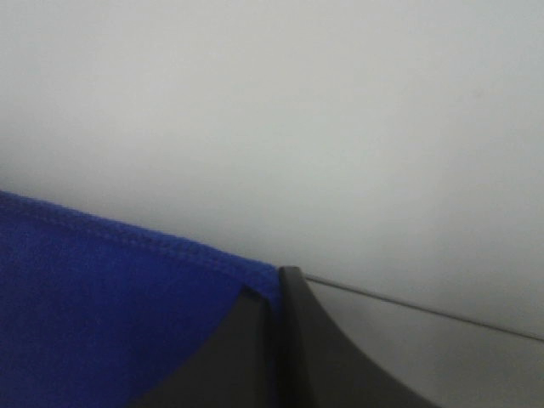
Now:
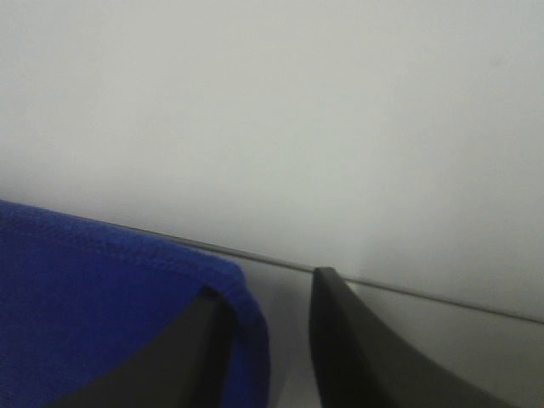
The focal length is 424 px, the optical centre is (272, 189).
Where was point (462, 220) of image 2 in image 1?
[436, 228]
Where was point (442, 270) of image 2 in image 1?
[416, 272]
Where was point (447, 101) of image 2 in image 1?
[428, 120]
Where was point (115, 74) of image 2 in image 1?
[125, 80]
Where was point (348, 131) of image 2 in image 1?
[339, 144]
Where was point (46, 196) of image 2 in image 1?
[63, 194]
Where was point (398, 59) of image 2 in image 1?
[386, 78]
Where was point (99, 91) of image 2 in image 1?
[110, 96]
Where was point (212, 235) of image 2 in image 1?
[216, 234]
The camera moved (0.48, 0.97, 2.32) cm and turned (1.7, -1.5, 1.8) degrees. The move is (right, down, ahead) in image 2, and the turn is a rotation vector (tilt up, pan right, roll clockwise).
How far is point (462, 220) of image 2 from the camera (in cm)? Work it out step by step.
Same point in image 1: (436, 228)
Lens distortion: small
Corrected for the turn = (436, 228) rotated by (-1.7, 1.5, -1.8) degrees = (451, 236)
Parallax in y = 236 - 220 = 16 px
Pixels from centre = 236 - 189 = 47 px
Depth = (focal length * move down - pixels from centre * move ahead) / parallax = (424 * 0.97 - 47 * 2.32) / 16 = (411.28 - 109.04) / 16 = 302.24 / 16 = 18.9 cm
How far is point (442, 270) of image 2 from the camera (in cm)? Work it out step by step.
Same point in image 1: (416, 272)
Lens distortion: small
Corrected for the turn = (416, 272) rotated by (-1.7, 1.5, -1.8) degrees = (432, 281)
Parallax in y = 281 - 270 = 11 px
Pixels from centre = 281 - 189 = 92 px
Depth = (focal length * move down - pixels from centre * move ahead) / parallax = (424 * 0.97 - 92 * 2.32) / 11 = (411.28 - 213.44) / 11 = 197.84 / 11 = 18.0 cm
